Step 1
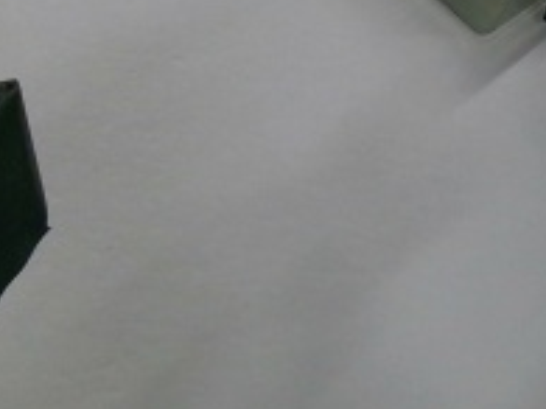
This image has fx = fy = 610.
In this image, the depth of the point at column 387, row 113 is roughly 199 millimetres.
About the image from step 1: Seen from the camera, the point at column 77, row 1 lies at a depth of 213 millimetres.
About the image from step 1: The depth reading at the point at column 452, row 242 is 183 millimetres.
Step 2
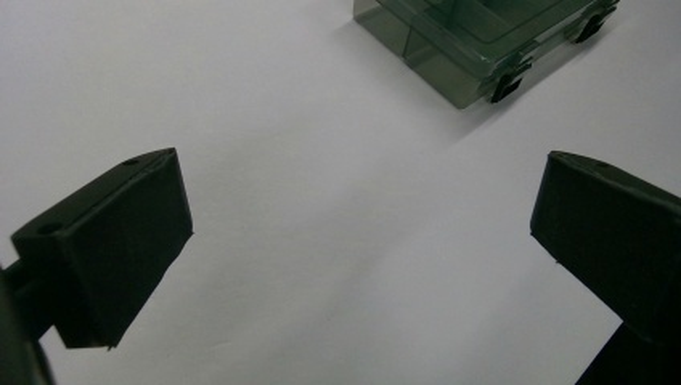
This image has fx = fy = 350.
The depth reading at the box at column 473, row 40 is 221 millimetres.
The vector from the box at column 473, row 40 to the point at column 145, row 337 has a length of 251 millimetres.
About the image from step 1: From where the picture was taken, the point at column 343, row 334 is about 172 millimetres away.
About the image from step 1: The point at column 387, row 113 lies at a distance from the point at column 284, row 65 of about 39 millimetres.
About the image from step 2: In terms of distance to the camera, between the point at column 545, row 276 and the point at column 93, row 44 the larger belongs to the point at column 93, row 44.
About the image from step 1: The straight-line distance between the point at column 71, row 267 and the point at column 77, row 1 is 97 millimetres.
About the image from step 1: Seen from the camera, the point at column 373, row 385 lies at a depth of 167 millimetres.
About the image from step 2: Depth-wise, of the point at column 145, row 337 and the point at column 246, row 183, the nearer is the point at column 145, row 337.
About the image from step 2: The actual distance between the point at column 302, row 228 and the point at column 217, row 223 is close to 48 millimetres.
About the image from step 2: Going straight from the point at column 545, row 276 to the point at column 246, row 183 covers 184 millimetres.
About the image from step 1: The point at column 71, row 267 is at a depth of 177 millimetres.
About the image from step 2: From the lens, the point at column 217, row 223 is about 198 millimetres away.
